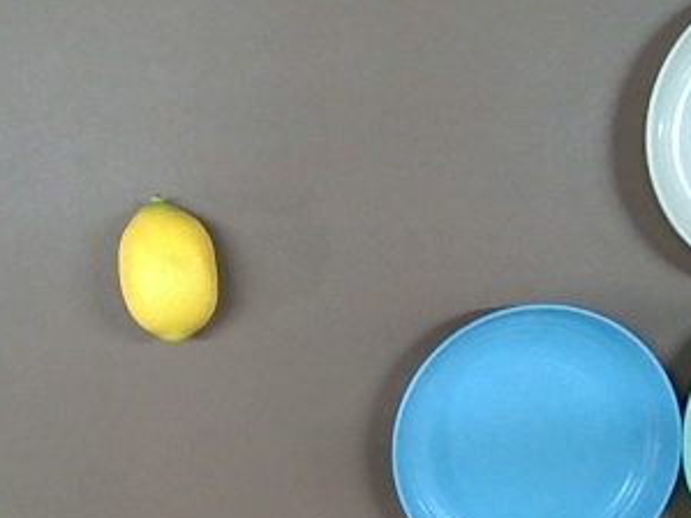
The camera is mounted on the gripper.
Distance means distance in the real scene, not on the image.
Euclidean distance pixel [627, 514] to pixel [377, 364] - 206 mm
3D dist pixel [169, 128] to pixel [613, 204] - 304 mm
pixel [95, 128] distance to camera - 599 mm
pixel [93, 496] z-depth - 610 mm
pixel [613, 204] depth value - 629 mm
pixel [169, 128] range from camera - 603 mm
